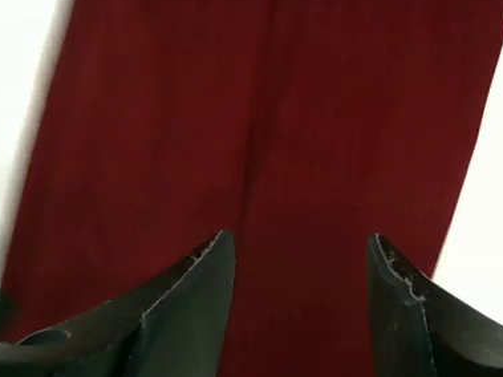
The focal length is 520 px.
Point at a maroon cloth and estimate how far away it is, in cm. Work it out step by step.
Position in the image: (276, 61)
Endpoints: (54, 76), (455, 201)
Span in pixels = sqrt((455 - 54)^2 + (201 - 76)^2) = 420 px
Actual span: about 22.1 cm
Depth = focal length * actual span / span in pixels = 520 * 22.1 / 420 = 27.4 cm
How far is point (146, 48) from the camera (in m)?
0.268
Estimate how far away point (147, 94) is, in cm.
26.9
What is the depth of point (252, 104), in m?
0.263
